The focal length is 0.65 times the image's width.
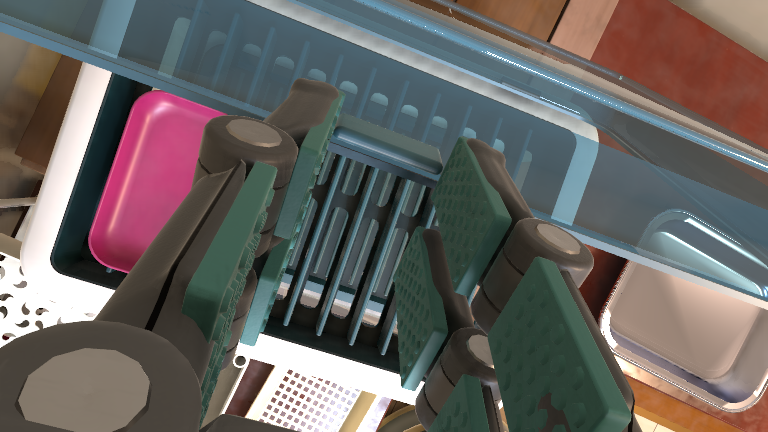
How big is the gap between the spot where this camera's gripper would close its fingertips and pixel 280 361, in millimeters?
286

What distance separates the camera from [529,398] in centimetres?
7.3

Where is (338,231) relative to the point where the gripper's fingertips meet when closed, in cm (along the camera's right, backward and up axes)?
(-5.5, -51.8, -1.8)

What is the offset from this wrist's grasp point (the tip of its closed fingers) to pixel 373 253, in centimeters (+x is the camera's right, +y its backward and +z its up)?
(-0.5, -29.2, -3.0)

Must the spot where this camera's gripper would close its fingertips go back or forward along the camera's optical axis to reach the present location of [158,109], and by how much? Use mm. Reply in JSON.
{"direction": "forward", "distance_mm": 232}

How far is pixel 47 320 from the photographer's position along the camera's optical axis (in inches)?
19.24

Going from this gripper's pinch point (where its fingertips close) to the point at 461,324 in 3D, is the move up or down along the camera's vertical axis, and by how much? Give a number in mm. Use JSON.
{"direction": "down", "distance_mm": 23}

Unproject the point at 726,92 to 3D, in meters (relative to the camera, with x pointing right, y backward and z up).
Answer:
(0.584, -0.856, 0.211)

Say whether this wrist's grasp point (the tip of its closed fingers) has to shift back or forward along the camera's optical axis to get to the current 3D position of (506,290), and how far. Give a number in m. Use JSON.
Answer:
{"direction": "back", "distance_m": 0.035}

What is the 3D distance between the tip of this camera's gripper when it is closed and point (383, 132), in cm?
2.9

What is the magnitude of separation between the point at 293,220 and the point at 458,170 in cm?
4.9

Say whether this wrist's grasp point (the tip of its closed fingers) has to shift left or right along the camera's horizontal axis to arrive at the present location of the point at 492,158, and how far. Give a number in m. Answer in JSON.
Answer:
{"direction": "right", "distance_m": 0.031}

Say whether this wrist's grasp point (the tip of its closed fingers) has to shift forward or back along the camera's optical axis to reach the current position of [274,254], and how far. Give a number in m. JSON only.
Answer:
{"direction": "back", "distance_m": 0.018}

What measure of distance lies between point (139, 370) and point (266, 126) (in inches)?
2.24

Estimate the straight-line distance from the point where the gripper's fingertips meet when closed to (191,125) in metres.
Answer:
0.283

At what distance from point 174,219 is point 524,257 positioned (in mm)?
59

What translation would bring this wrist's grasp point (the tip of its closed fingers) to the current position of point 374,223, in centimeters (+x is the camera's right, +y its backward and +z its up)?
(-0.9, -52.4, -0.8)

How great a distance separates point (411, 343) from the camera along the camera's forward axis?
0.119 metres

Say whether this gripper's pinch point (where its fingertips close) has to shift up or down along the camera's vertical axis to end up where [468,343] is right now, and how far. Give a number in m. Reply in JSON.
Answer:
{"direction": "down", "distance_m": 0.025}

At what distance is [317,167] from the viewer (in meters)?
0.094
